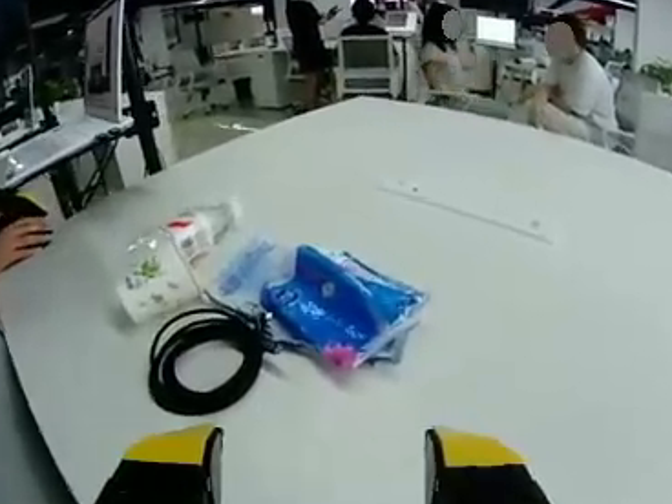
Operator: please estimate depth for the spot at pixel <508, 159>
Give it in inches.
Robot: 28.3
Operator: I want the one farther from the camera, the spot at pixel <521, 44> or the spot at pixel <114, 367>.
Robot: spot at pixel <521, 44>
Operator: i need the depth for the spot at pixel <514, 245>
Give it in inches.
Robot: 18.4
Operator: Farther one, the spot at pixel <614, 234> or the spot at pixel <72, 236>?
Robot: spot at pixel <72, 236>
